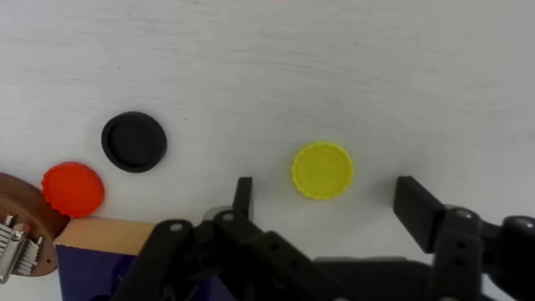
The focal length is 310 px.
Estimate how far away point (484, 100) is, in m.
0.15
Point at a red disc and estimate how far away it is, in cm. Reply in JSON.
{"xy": [73, 190], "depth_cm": 17.1}
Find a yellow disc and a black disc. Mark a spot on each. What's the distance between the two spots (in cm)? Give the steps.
Yellow disc: at (322, 170), depth ~ 16.1 cm
Black disc: at (133, 142), depth ~ 16.0 cm
Offset across the image ~ 9.9 cm
Depth offset = 16.1 - 16.0 = 0.1 cm
Straight-line distance = sqrt(offset across the image**2 + depth offset**2) = sqrt(9.9**2 + 0.1**2) = 9.9 cm
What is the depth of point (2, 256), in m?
0.16
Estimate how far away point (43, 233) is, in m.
0.17
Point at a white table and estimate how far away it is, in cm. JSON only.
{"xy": [293, 62], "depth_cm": 14.8}
